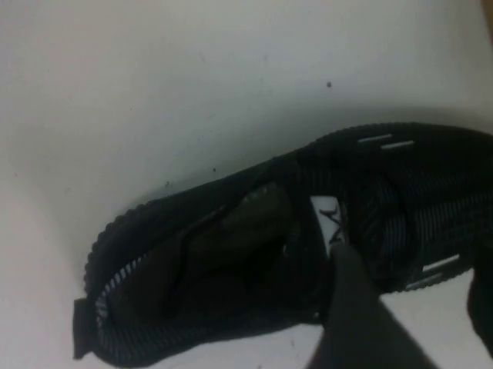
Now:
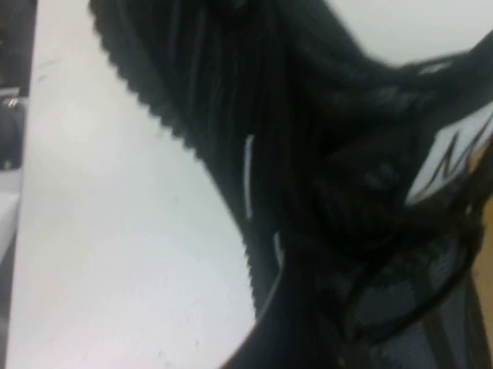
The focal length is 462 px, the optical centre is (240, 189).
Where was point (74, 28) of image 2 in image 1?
out of view
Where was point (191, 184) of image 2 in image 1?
out of view
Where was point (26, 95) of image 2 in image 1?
out of view
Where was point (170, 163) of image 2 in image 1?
out of view
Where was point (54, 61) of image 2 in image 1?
out of view
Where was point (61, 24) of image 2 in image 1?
out of view
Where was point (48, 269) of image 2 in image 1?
out of view
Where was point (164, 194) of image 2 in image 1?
out of view
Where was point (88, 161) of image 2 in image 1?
out of view
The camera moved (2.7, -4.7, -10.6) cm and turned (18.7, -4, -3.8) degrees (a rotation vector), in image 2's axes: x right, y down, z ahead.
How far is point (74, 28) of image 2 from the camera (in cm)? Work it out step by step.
Same point in image 1: out of view, so can't triangulate
Depth ≈ 55.5 cm
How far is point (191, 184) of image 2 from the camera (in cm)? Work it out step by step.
Same point in image 1: out of view, so can't triangulate
Depth ≈ 46.2 cm
